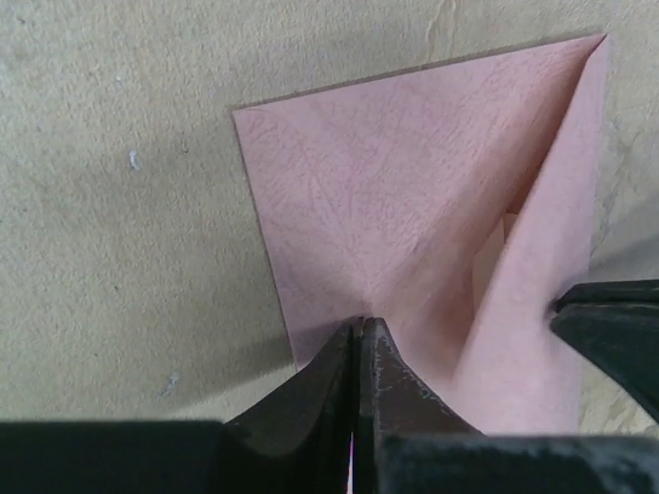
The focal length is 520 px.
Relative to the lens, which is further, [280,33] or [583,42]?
[583,42]

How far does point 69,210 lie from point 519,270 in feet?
0.408

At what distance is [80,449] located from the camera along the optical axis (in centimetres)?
3.5

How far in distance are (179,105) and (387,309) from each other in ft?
0.259

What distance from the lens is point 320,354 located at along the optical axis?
0.369ft

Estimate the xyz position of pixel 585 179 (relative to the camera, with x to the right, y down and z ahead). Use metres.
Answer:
(0.084, -0.022, 0.161)

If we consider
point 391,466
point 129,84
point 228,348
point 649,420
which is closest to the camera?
point 391,466

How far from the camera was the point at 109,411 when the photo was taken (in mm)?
136

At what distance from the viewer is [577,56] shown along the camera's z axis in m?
0.144

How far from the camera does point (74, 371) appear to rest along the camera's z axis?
129mm

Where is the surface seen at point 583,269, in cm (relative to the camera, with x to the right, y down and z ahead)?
(9.0, 0.8, 17.5)

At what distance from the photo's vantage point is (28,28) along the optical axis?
0.330 ft

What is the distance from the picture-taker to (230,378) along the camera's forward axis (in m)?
0.144

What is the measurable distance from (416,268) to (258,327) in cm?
4.8

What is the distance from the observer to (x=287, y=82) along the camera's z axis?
12.0cm

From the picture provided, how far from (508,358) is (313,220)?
91 mm

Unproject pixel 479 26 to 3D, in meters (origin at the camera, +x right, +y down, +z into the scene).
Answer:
(0.039, -0.058, 0.131)

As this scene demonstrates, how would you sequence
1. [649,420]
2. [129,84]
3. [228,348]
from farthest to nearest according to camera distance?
[649,420]
[228,348]
[129,84]

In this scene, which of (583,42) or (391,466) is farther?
(583,42)

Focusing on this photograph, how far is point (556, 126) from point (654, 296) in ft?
0.193

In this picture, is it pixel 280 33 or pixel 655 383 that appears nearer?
pixel 280 33

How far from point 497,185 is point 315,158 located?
57 mm

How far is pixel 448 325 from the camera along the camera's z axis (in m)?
0.164
